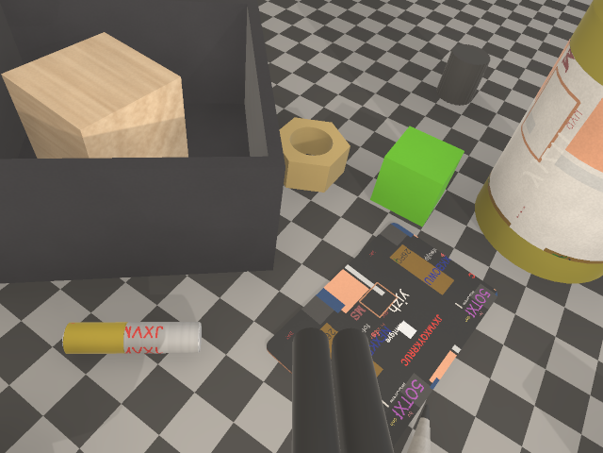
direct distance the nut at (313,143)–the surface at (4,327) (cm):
15.1
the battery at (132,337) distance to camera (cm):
15.2
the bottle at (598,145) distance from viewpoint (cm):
15.6
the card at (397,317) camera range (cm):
18.0
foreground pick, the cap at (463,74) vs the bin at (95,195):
bin
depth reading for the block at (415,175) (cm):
19.6
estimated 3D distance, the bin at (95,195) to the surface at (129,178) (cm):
1.3
